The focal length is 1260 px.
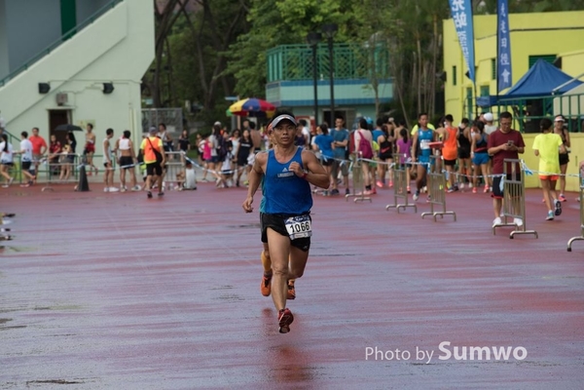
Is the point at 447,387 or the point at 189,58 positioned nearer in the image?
the point at 447,387

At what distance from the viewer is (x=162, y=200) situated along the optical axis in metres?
30.7

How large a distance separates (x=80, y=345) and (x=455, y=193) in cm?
2073

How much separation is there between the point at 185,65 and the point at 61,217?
176ft

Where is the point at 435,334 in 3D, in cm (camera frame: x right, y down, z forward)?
(111, 108, 974)

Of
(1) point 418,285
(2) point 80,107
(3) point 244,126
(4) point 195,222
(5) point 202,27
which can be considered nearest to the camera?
(1) point 418,285

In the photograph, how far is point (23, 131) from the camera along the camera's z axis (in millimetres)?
43969

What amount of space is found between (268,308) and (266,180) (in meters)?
1.46

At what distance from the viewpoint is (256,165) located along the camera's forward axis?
1077 centimetres

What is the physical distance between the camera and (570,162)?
98.4 ft

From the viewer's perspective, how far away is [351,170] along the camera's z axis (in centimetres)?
2891

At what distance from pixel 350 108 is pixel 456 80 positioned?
326 inches

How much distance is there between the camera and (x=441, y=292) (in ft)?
40.6

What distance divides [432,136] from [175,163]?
42.4 feet

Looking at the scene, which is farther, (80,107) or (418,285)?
(80,107)

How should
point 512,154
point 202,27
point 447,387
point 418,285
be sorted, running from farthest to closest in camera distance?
point 202,27 → point 512,154 → point 418,285 → point 447,387

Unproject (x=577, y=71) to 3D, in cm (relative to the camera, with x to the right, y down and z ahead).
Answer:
(767, -331, 3378)

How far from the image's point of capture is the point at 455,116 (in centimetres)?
4669

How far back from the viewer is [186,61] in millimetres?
78000

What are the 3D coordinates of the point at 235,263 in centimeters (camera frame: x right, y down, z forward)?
(-71, 85, 1559)

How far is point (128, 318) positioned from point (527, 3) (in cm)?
4525

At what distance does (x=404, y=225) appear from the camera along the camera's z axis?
824 inches

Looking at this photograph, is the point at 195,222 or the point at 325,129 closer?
the point at 195,222
